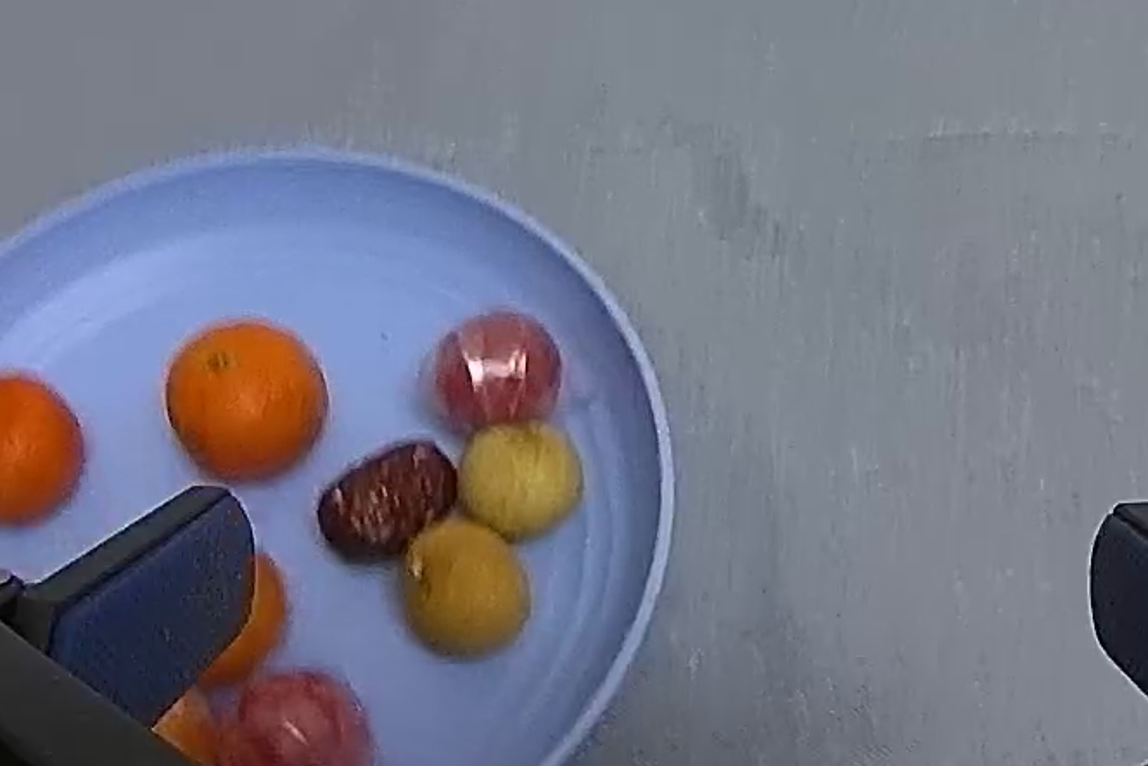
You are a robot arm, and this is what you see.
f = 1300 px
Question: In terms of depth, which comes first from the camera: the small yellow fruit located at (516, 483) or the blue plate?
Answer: small yellow fruit

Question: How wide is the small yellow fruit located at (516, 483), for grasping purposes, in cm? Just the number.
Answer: 2.6

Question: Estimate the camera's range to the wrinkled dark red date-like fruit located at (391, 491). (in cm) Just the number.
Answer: 27.1

